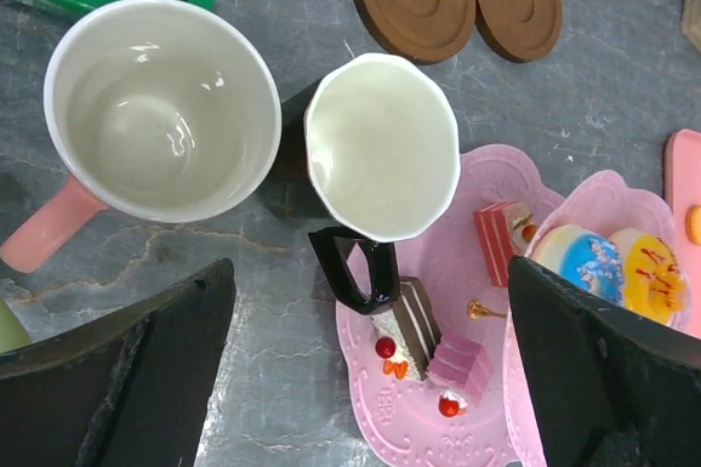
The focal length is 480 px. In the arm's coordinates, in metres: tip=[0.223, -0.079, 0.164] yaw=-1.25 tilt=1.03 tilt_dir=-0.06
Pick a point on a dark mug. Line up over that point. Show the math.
Dark mug: at (381, 252)
Spot straight below the gripper: (230, 257)
Error right in the image ≈ 0.041 m
Error up in the image ≈ 0.004 m
Image right, in the arm's axes = (cos(yaw), sin(yaw)) = (cos(-1.25), sin(-1.25)) = (0.315, -0.949)
Image up, in the arm's axes = (-sin(yaw), cos(yaw)) = (0.949, 0.315)
Move = error right × image right + error up × image up = 0.041 × (0.315, -0.949) + 0.004 × (0.949, 0.315) = (0.017, -0.038) m
Goal = tip + move = (0.223, -0.079) + (0.017, -0.038) = (0.240, -0.117) m
Distance to move = √(0.017² + (-0.038)²) = 0.042 m
Lined up already (within 0.02 m)? 0.042 ≥ 0.02, so no
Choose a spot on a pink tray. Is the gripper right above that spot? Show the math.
Pink tray: at (461, 453)
Spot straight below the gripper: (230, 257)
Error right in the image ≈ 0.173 m
Error up in the image ≈ -0.151 m
Image right, in the arm's axes = (cos(yaw), sin(yaw)) = (cos(-1.25), sin(-1.25)) = (0.315, -0.949)
Image up, in the arm's axes = (-sin(yaw), cos(yaw)) = (0.949, 0.315)
Move = error right × image right + error up × image up = 0.173 × (0.315, -0.949) + (-0.151) × (0.949, 0.315) = (-0.089, -0.212) m
Goal = tip + move = (0.223, -0.079) + (-0.089, -0.212) = (0.134, -0.291) m
Distance to move = √((-0.089)² + (-0.212)²) = 0.230 m
Lined up (within 0.02 m)? 0.230 ≥ 0.02, so no
